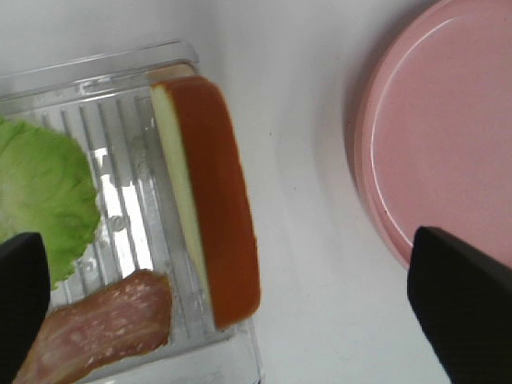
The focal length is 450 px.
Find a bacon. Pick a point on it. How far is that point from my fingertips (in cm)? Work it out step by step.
Where the fingertips would meet: at (228, 262), depth ≈ 12.1 cm
Bacon: at (121, 321), depth ≈ 28.4 cm
Forward = object depth − fingertip depth = 28.4 − 12.1 = 16.3 cm
Right of the fingertips ≈ -6.6 cm
Down from the fingertips ≈ 7.9 cm
Straight-line distance = √(forward² + right² + down²) = √(16.3² + (-6.6)² + 7.9²) = 19.3 cm
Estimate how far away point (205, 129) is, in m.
0.15
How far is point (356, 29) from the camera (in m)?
0.30
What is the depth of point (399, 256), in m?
0.29
